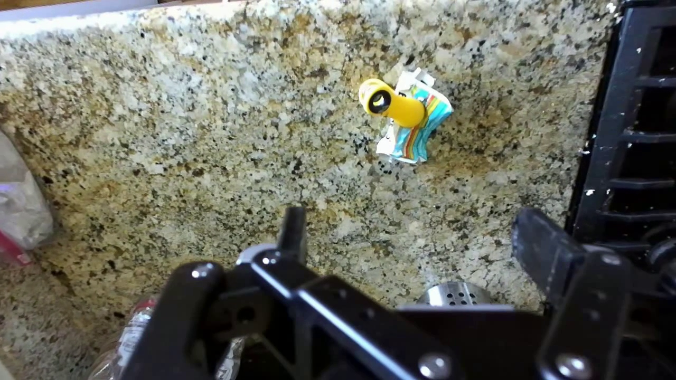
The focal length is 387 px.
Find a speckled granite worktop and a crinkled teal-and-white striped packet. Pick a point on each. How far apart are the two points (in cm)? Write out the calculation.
Speckled granite worktop: at (211, 132), depth ≈ 45.5 cm
Crinkled teal-and-white striped packet: at (414, 142), depth ≈ 43.9 cm
Difference in the image plane ≈ 23.6 cm
Depth difference = 45.5 - 43.9 = 1.6 cm
Straight-line distance = √(difference in the image plane² + depth difference²) = √(23.6² + 1.6²) = 23.7 cm
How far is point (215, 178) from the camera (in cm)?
48.5
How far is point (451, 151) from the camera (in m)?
0.46
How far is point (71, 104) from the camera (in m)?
0.45
